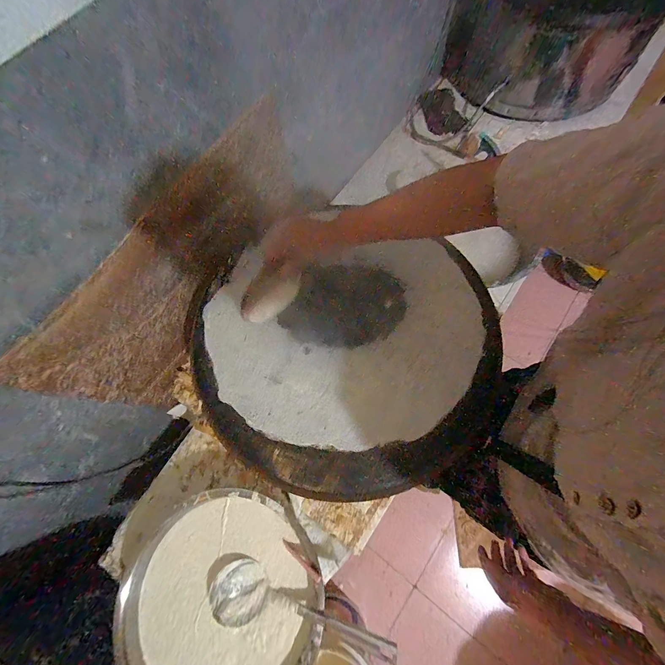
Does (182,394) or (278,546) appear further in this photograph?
(182,394)

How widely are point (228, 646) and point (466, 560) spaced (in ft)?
3.10

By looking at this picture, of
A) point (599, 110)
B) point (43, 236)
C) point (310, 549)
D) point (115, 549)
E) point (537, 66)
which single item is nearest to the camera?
point (43, 236)

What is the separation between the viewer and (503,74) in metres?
0.90

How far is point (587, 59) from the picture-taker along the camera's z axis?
85.9cm

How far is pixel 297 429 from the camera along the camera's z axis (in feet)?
1.59

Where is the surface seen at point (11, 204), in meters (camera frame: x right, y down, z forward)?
(-0.394, -0.156, 0.370)

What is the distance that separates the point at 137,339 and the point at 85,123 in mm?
397

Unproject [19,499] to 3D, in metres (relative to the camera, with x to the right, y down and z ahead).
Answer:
(-0.659, 0.352, 0.629)

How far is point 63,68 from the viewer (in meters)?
0.36

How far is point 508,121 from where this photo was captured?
1039 millimetres

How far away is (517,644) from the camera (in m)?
1.02

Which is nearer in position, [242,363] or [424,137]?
[242,363]

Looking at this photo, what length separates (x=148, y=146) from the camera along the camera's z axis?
469 millimetres

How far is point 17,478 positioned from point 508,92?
5.443 ft

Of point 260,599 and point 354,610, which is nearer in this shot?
point 260,599

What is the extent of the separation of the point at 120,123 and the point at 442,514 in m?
1.49

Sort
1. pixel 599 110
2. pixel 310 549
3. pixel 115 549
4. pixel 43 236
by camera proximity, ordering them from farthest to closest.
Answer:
pixel 599 110, pixel 115 549, pixel 310 549, pixel 43 236

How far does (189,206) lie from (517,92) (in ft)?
3.66

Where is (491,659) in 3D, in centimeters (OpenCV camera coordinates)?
(55.4, 114.1, 102.6)

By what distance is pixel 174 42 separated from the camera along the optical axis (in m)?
0.41

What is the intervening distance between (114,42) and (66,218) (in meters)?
0.23

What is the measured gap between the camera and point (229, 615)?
1.911 feet
